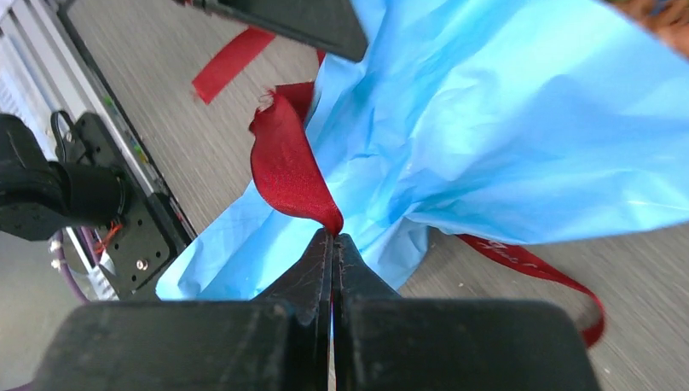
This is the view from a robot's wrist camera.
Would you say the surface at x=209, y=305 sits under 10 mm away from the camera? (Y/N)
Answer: N
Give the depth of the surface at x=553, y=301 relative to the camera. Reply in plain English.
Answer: Somewhere near 251 mm.
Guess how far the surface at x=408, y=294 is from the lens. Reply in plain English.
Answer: Roughly 283 mm from the viewpoint.
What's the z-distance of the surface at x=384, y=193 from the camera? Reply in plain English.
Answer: Around 254 mm.
